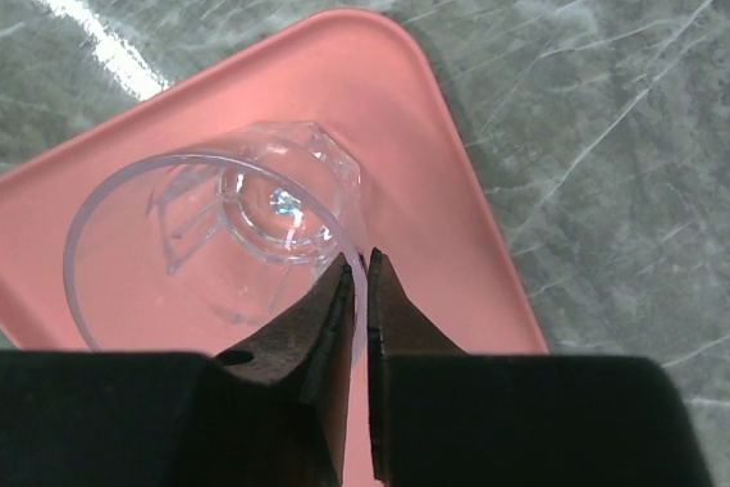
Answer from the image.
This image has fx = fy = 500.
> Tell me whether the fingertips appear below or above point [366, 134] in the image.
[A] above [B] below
B
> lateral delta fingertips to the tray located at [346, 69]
Left 0.009 meters.
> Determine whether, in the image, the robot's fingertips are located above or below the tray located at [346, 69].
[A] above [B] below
B
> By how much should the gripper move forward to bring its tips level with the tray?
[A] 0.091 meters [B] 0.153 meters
A
